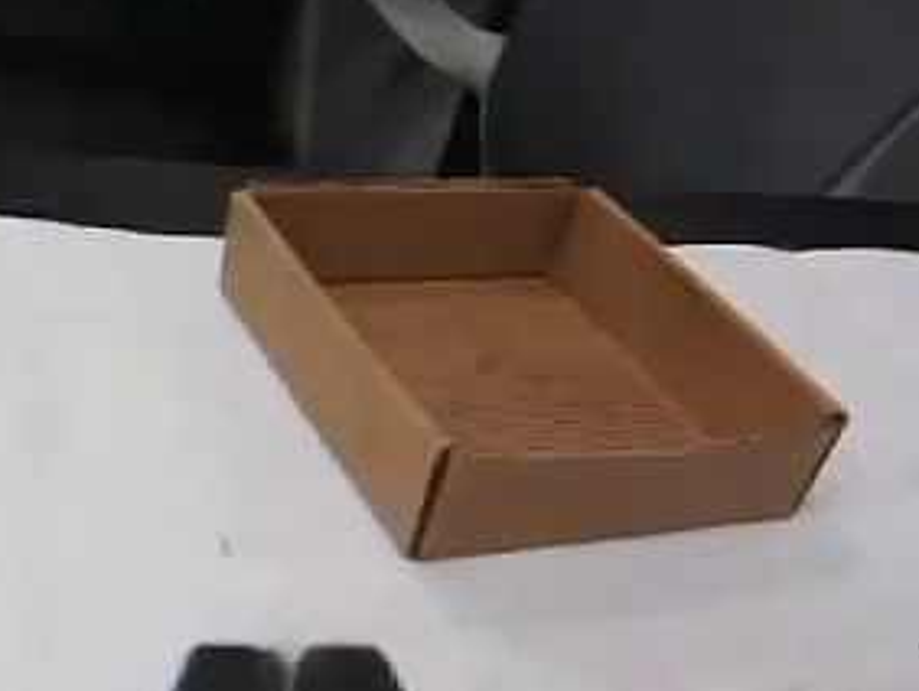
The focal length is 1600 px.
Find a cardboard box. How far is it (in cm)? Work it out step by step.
Position in the image: (503, 353)
Endpoints: (280, 373), (785, 360)
Apparent span = sqrt((785 - 280)^2 + (373 - 360)^2) = 505 px
True span ≈ 16.5 cm
Distance from the camera = focal length * true span / apparent span = 1600 * 16.5 / 505 = 52.3 cm
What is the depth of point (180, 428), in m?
0.483
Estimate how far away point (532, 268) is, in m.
0.620
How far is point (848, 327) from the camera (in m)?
0.648
